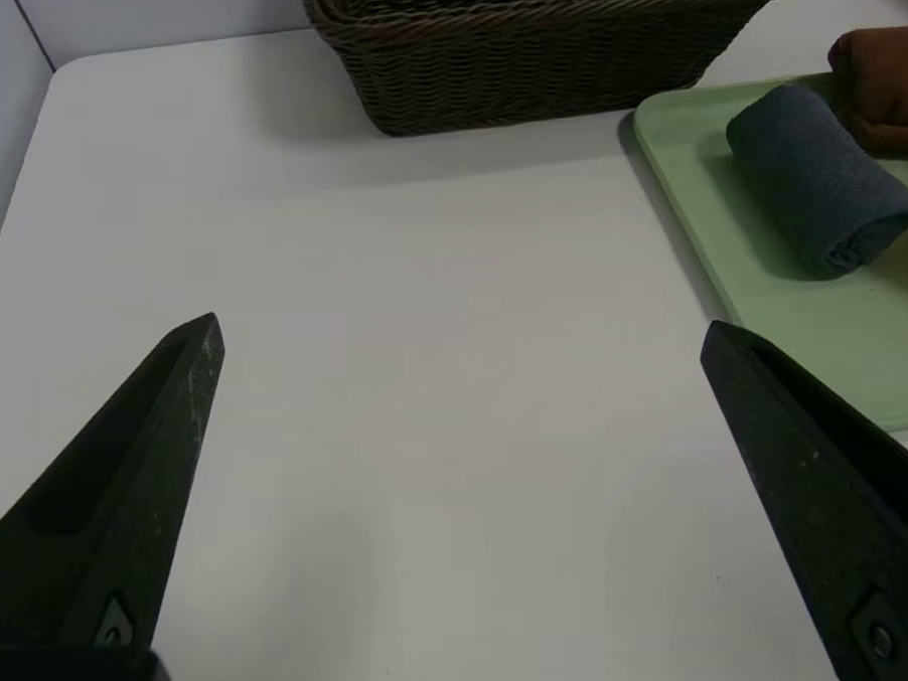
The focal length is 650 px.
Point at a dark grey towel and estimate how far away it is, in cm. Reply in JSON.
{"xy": [838, 205], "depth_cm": 33.1}
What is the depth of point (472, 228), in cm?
40.0
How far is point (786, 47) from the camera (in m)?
0.490
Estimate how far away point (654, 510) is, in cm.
29.3
